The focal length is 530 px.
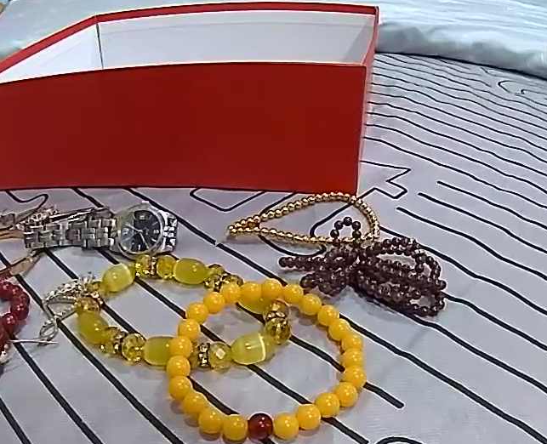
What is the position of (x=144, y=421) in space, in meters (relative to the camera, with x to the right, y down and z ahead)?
(-0.042, 0.060, 0.152)

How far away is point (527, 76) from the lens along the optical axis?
467 millimetres

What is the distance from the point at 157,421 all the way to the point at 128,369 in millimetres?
26

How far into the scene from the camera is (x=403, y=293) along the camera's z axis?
18.7cm

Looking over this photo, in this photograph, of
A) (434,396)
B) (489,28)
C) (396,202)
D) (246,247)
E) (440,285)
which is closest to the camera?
(434,396)

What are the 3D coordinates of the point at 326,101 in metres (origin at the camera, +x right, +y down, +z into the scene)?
(0.022, -0.053, 0.227)

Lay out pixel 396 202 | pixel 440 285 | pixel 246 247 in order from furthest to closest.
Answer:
pixel 396 202
pixel 246 247
pixel 440 285

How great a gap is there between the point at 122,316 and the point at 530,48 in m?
0.452

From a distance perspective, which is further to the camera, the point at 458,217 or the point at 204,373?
the point at 458,217

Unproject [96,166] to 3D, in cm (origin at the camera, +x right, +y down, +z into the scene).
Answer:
(-9.3, -3.3, 26.7)

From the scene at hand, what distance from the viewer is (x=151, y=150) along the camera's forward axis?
256 millimetres

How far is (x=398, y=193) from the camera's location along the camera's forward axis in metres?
0.257

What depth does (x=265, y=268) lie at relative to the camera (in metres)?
0.213

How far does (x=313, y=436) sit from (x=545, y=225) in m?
0.161

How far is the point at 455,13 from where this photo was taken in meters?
0.552

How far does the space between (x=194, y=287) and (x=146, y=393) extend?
0.173 ft

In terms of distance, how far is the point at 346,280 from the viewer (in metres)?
0.196

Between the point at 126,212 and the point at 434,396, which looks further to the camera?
the point at 126,212

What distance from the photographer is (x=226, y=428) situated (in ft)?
0.469

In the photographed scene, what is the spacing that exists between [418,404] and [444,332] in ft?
0.116

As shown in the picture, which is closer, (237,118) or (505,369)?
(505,369)

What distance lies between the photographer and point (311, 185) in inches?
9.91

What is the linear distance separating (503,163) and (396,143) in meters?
0.064
